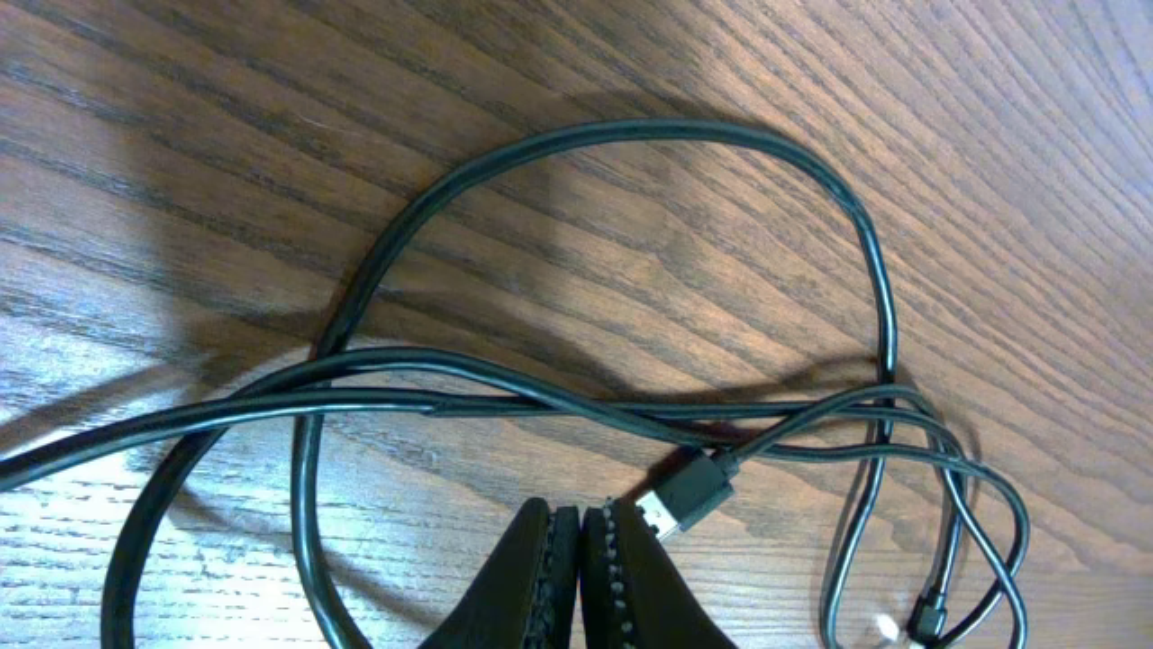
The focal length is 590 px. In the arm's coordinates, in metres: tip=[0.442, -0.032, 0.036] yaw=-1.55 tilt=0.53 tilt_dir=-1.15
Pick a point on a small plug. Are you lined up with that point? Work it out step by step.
Small plug: pixel (694, 489)
Spot straight below the gripper: (488, 433)
Offset right in the image: about 0.055 m
Offset up in the image: about -0.025 m
Image right, in the arm's axes = (cos(yaw), sin(yaw)) = (cos(-1.55), sin(-1.55)) = (0.021, -1.000)
Image up, in the arm's axes = (-sin(yaw), cos(yaw)) = (1.000, 0.021)
Move = offset right * image right + offset up * image up = 0.055 * (0.021, -1.000) + (-0.025) * (1.000, 0.021) = (-0.024, -0.056) m
Goal = tip + move = (0.442, -0.032) + (-0.024, -0.056) = (0.418, -0.088) m
Distance to move = sqrt((-0.024)^2 + (-0.056)^2) = 0.061 m
Lined up (within 0.02 m)? 0.061 >= 0.02, so no
